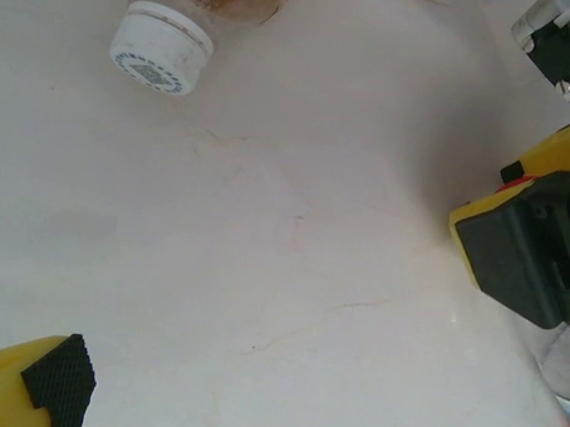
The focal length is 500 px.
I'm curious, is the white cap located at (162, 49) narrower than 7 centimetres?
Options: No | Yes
Yes
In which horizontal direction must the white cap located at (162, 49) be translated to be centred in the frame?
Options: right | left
right
